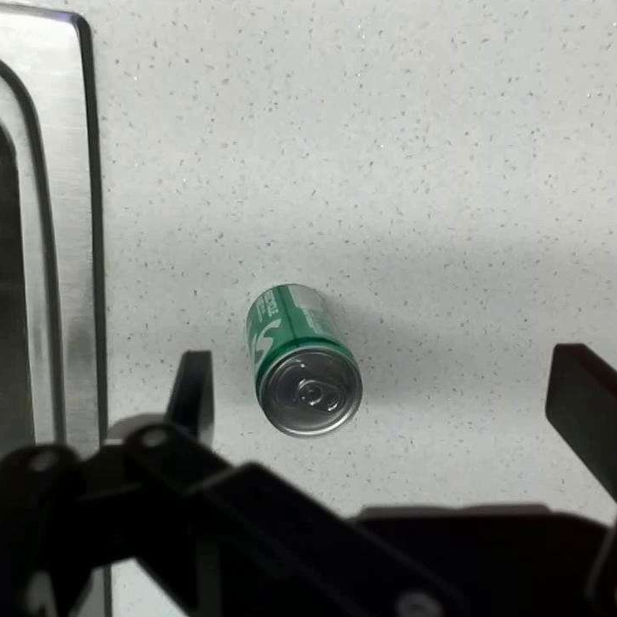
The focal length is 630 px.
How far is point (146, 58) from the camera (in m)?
0.361
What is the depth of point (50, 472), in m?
0.104
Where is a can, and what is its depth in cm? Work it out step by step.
Position in the image: (302, 356)
Endpoints: (255, 382), (341, 339)
Size in the image = sqrt((341 - 255)^2 + (382 - 339)^2) = 96 px
Physical size ≈ 5.0 cm
Depth = focal length * physical size / size in the image = 630 * 5.0 / 96 = 32.8 cm
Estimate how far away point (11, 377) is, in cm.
55.6
